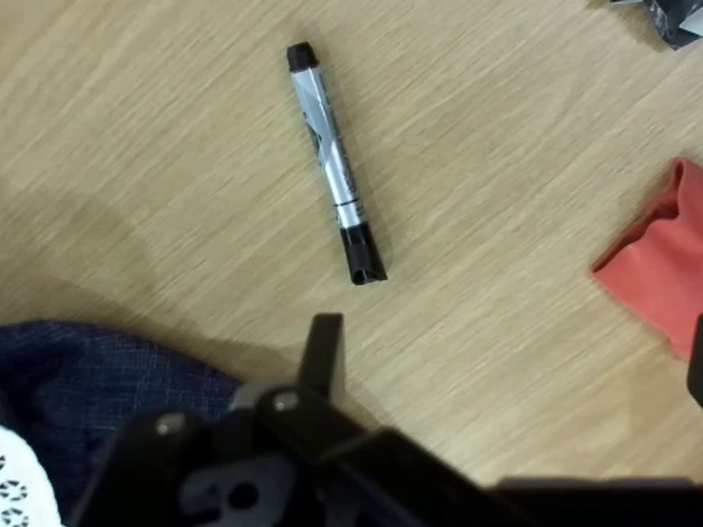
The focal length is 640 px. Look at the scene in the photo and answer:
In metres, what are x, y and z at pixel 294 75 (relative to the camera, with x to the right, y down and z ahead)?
(-0.030, -0.099, 0.344)

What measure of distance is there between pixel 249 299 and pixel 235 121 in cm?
10.6

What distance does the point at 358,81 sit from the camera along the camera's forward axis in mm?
361

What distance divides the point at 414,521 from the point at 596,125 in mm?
340

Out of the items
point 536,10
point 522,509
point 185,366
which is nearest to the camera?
point 522,509

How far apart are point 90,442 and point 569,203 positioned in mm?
311

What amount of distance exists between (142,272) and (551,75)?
0.867ft

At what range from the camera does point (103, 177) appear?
37.3cm

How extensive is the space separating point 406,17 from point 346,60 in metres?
0.040

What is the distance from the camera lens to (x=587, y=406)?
428mm

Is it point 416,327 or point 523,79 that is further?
point 416,327

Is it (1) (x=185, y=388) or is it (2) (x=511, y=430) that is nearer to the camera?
(1) (x=185, y=388)

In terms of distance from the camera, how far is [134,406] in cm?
37.9

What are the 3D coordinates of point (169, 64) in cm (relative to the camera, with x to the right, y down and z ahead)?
(-9.8, -10.8, 35.7)

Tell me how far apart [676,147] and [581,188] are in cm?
6.1

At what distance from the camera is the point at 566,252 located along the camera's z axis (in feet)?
1.290

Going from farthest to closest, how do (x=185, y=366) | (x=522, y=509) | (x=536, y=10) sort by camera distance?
(x=185, y=366) > (x=536, y=10) > (x=522, y=509)

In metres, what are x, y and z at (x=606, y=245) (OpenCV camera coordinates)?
(0.159, -0.012, 0.392)

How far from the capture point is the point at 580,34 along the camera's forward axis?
355 millimetres

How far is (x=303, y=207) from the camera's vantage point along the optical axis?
38.1 cm

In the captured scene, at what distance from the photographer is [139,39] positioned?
1.159 feet

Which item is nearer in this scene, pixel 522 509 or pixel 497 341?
pixel 522 509

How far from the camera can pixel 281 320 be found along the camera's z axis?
0.403m
